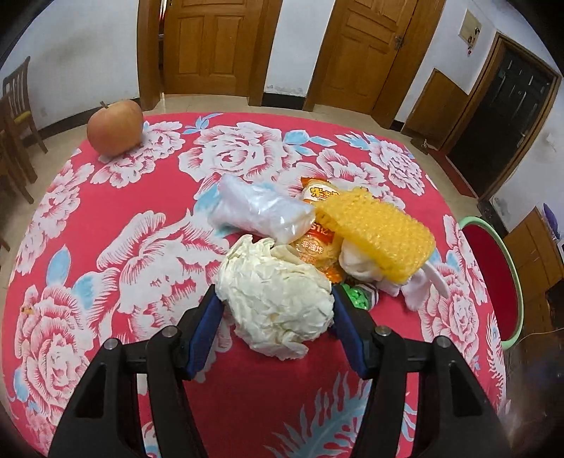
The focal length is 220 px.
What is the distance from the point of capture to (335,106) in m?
1.839

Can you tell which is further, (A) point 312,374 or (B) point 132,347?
(A) point 312,374

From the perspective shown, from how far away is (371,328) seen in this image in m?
0.077

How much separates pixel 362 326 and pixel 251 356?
7.0 centimetres

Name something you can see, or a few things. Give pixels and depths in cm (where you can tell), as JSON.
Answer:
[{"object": "crumpled white paper ball", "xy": [279, 296], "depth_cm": 9.1}, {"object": "clear plastic bag", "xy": [261, 210]}, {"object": "red flowered tablecloth", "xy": [141, 197], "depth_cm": 16.3}, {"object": "orange snack wrapper", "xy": [316, 247], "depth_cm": 14.3}, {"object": "apple", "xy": [115, 129], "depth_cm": 15.6}]

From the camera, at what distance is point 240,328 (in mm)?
96

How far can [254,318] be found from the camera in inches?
3.58

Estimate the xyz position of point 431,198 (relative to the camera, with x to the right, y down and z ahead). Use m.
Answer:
(0.220, -0.051, 0.256)

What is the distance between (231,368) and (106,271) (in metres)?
0.112

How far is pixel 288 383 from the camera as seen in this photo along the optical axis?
10.6 cm

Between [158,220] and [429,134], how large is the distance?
2.800m

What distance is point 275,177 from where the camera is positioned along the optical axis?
206 mm

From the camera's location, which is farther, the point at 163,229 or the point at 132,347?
the point at 163,229

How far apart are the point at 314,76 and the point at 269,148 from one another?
1.628 meters

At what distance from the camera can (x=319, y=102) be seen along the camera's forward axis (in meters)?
1.775

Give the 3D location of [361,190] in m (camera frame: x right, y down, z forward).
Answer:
(0.064, -0.033, 0.159)

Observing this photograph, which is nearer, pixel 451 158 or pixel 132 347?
pixel 132 347

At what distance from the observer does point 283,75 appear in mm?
1329
